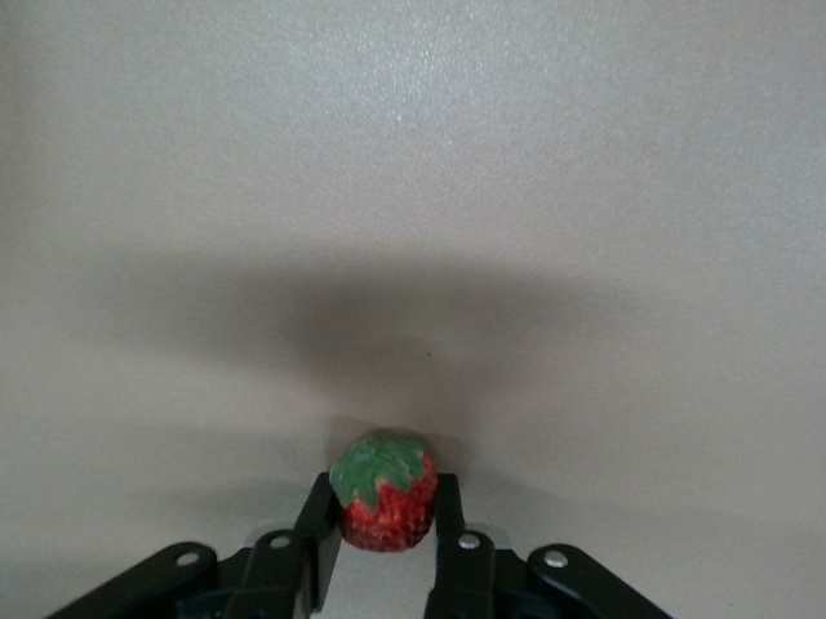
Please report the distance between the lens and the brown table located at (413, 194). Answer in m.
0.137 m

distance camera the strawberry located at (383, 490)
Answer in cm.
13.7 cm

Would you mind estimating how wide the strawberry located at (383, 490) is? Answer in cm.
2.9 cm

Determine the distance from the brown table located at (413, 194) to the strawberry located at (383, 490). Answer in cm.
8.2 cm

